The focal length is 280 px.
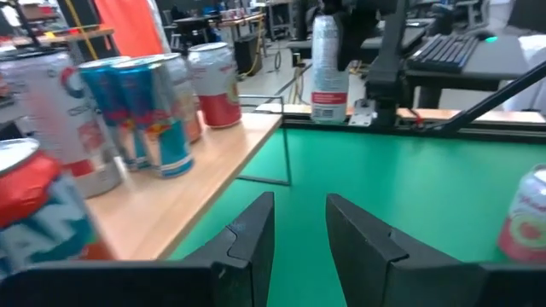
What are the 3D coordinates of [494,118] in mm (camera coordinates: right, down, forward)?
(526, -91, 657)

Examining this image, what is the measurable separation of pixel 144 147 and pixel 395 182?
1.392 feet

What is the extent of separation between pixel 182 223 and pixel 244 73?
4339mm

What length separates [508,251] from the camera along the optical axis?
349 mm

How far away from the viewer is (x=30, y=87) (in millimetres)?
248

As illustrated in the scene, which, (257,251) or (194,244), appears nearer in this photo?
(257,251)

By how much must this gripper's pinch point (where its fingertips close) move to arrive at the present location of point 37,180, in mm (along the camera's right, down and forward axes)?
(-133, -6, 32)

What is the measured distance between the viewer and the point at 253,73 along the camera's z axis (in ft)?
14.57

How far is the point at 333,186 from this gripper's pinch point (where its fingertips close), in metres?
0.43

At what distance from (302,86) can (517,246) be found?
1067 mm

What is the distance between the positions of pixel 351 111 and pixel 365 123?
0.333ft

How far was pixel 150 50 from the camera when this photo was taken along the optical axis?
188.01 inches

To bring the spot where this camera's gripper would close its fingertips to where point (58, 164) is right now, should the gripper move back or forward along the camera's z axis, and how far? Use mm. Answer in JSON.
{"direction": "forward", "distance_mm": 49}

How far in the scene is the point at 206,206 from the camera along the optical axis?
29.3 cm

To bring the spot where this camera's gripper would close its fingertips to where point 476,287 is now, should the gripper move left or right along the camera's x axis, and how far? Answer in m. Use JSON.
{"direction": "right", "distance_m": 0.017}

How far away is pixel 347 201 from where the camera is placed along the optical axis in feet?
0.31

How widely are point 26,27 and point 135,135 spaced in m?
3.33

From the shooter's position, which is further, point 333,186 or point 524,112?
point 524,112

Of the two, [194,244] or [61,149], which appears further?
[194,244]

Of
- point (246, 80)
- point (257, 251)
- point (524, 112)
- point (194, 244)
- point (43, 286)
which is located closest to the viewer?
point (43, 286)

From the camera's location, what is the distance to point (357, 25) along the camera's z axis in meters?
0.37

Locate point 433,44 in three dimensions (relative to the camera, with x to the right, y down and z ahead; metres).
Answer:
(0.589, -0.414, 1.019)

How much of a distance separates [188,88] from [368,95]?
0.44m

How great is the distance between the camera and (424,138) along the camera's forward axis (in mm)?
635

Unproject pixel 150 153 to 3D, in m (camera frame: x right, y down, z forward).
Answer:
(-0.148, -0.002, 0.327)

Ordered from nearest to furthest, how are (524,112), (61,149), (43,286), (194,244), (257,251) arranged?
(43,286)
(257,251)
(61,149)
(194,244)
(524,112)

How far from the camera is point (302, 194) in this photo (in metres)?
0.51
